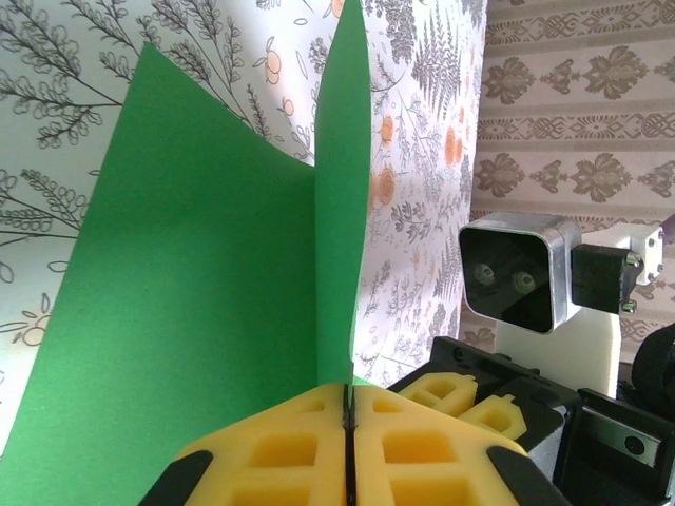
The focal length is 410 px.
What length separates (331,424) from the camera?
7.1cm

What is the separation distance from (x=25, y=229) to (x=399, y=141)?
0.843 feet

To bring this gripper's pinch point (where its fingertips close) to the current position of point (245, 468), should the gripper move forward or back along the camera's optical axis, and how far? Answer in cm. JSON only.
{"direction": "back", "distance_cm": 3.4}

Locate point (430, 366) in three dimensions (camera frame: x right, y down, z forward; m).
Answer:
(0.039, 0.050, 0.181)

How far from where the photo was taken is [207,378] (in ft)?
0.505

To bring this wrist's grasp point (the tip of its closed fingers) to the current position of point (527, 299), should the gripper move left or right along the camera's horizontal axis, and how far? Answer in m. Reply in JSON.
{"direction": "right", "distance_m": 0.070}

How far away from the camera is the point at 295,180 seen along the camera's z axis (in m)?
0.188

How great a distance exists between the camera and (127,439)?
0.130 meters

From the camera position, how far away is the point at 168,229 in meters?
0.133

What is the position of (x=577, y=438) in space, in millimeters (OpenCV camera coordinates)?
(91, 71, 156)

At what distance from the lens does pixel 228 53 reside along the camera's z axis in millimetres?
152

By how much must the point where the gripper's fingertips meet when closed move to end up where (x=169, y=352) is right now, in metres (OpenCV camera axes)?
(-0.060, -0.001, 0.045)

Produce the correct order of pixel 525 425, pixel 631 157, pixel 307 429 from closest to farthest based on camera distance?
pixel 307 429, pixel 525 425, pixel 631 157

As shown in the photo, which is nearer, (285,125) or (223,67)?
(223,67)

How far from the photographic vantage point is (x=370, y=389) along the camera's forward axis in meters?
0.085

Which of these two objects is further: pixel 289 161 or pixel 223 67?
pixel 289 161

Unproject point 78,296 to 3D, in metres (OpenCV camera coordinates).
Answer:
(-0.073, 0.012, 0.113)

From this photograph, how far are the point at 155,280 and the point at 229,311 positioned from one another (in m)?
0.035

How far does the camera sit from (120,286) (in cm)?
12.2

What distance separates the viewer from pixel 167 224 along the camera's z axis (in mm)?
133

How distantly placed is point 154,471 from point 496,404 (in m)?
0.121

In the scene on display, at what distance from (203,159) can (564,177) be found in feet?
1.946

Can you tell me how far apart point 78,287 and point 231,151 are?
0.234 ft

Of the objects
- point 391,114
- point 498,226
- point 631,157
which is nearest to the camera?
point 498,226

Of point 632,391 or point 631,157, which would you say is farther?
point 631,157

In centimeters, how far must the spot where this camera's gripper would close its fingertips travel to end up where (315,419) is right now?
2.2

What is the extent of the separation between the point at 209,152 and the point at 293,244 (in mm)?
57
